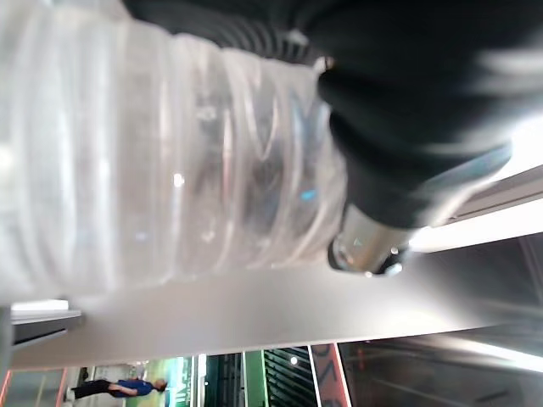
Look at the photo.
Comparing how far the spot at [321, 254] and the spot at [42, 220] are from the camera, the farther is the spot at [321, 254].
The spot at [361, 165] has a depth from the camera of 64 mm.
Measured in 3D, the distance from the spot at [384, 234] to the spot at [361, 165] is 31 mm.
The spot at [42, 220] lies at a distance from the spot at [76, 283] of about 28 mm.
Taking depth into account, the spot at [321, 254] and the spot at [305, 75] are 80 mm apart.
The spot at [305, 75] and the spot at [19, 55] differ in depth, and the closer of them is the spot at [19, 55].
